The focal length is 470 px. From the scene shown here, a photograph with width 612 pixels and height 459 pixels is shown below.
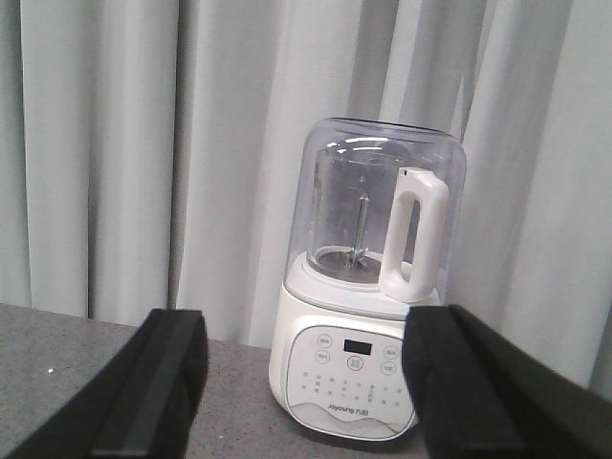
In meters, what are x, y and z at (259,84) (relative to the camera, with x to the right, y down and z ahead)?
(-0.066, -0.188, 0.685)

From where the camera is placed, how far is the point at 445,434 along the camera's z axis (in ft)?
0.252

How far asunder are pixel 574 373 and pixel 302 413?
1.392 feet

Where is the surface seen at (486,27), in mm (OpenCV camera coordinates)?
(244, -253, 643)

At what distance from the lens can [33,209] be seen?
730 mm

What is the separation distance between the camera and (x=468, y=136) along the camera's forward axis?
65.1 centimetres

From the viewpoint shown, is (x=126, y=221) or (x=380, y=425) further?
(x=126, y=221)

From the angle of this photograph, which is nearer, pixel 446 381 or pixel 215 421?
pixel 446 381

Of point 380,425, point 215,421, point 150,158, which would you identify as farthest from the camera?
point 150,158

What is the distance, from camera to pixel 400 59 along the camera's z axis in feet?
2.100

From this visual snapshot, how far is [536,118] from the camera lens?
652 millimetres

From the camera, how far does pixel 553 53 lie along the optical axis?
63.5 centimetres

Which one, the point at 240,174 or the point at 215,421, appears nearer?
the point at 215,421

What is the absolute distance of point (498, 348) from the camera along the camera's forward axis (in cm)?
8.9

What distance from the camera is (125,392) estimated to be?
81 mm

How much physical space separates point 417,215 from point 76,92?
519 mm

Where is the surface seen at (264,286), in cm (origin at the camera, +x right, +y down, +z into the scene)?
(-6.2, 11.0, 72.1)

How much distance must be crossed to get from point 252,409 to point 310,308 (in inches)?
6.82

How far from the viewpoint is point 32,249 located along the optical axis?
75.0 cm

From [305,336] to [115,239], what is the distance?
0.393 m

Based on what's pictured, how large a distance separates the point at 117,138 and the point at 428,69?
468 mm

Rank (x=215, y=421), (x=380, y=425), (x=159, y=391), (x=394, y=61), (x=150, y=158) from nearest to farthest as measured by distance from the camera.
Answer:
(x=159, y=391), (x=380, y=425), (x=215, y=421), (x=394, y=61), (x=150, y=158)

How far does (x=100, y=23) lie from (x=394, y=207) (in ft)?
1.646
